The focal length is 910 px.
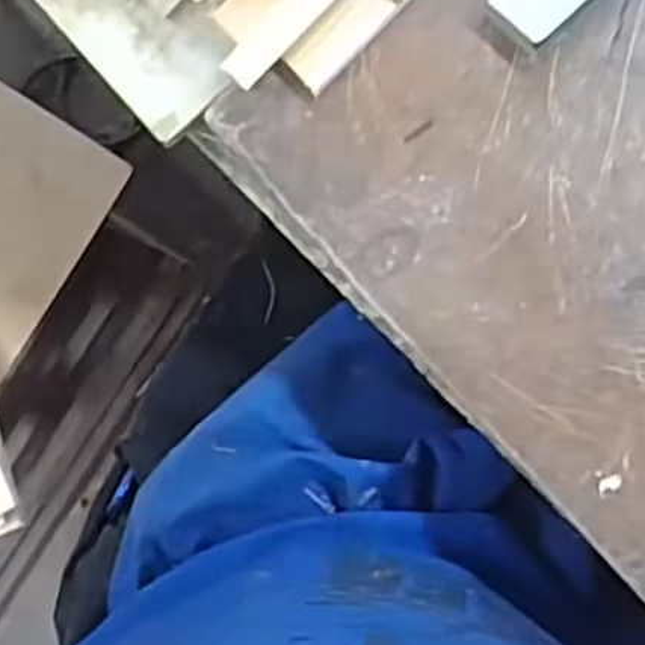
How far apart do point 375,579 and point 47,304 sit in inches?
17.06

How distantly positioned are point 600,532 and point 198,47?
0.970 ft

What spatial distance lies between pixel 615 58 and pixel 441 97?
0.267 feet

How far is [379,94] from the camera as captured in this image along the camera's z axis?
42.5 centimetres

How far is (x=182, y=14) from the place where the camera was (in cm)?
44.7

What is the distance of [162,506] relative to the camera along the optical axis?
1.627 feet

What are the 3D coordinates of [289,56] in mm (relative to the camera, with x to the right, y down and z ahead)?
(-15, -123, 416)

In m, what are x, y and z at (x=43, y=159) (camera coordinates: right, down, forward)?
(-0.235, -0.137, 0.761)

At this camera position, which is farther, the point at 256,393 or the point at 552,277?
the point at 256,393

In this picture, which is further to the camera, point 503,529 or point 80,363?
point 80,363

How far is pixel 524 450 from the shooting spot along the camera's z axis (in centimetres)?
40.5

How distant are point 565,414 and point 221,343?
0.230 m

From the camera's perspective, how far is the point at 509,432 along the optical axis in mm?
406

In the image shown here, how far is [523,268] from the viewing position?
0.407 metres

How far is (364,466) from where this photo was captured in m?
0.484

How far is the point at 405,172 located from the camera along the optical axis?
419 mm

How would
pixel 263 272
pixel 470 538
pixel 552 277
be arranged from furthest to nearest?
pixel 263 272 → pixel 470 538 → pixel 552 277

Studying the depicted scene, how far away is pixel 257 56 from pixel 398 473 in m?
0.227

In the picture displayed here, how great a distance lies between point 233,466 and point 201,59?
0.215 m

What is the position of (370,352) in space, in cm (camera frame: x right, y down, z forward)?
(2.8, 1.7, 51.6)

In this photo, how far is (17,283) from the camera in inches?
29.50

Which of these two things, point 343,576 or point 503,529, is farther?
point 503,529

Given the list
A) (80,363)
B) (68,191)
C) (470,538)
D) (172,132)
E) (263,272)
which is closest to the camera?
(172,132)
